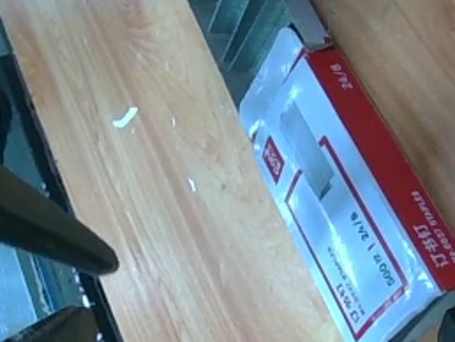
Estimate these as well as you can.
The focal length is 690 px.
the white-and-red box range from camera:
15cm
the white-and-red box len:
8cm
